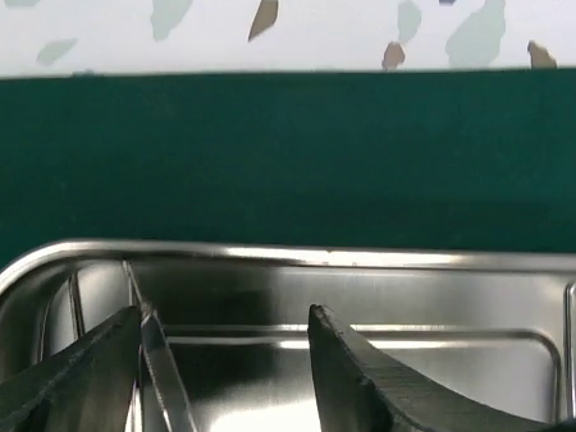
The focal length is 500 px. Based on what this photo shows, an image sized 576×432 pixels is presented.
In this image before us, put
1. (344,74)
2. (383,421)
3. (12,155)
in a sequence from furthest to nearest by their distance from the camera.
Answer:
(344,74)
(12,155)
(383,421)

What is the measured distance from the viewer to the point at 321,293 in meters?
0.184

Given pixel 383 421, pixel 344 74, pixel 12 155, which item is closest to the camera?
pixel 383 421

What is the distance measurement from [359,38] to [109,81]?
0.093 m

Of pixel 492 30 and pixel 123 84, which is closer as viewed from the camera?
pixel 123 84

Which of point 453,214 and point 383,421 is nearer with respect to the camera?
point 383,421

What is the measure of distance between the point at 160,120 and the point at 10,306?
7.9 centimetres

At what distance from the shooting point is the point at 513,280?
201 mm

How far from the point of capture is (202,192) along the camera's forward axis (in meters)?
0.177

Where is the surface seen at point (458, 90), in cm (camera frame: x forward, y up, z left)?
(19.8, 4.9, -6.6)

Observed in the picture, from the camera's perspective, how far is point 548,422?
0.203 meters

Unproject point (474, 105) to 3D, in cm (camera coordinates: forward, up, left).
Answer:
(19.9, 4.3, -7.2)

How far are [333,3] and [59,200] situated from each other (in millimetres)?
123

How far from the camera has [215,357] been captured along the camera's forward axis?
0.578ft

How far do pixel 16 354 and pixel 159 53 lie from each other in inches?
4.48

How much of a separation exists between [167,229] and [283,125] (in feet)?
0.185

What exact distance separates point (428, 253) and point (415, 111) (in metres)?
0.055

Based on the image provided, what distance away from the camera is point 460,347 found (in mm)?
196

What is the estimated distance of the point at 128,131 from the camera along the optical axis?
172mm

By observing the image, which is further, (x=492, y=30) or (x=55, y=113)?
(x=492, y=30)

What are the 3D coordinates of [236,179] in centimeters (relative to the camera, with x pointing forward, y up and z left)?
(17.9, 1.3, 1.9)

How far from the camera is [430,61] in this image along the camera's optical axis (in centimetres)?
19.8

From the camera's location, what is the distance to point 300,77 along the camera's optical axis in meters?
0.186
